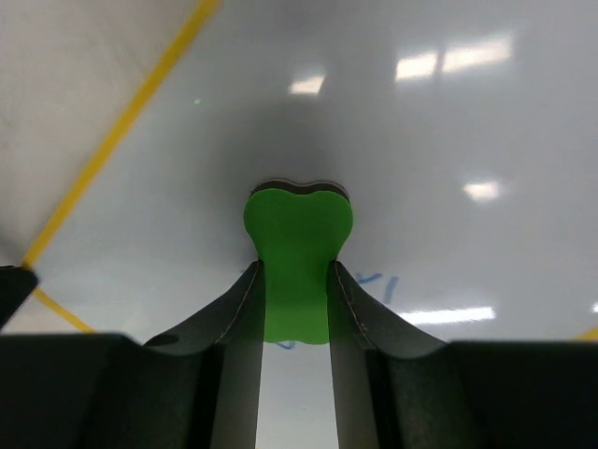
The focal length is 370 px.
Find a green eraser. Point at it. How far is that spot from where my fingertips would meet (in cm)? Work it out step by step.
Where the fingertips would meet: at (296, 272), depth ≈ 14.9 cm
Green eraser: at (297, 238), depth ≈ 14.5 cm
Forward = object depth - fingertip depth = 14.5 - 14.9 = -0.4 cm
Right of the fingertips ≈ 0.0 cm
Down from the fingertips ≈ -1.4 cm
Distance = √(forward² + right² + down²) = √((-0.4)² + 0.0² + (-1.4)²) = 1.5 cm
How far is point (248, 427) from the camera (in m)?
0.094
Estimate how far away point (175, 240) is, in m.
0.172
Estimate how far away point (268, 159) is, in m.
0.154
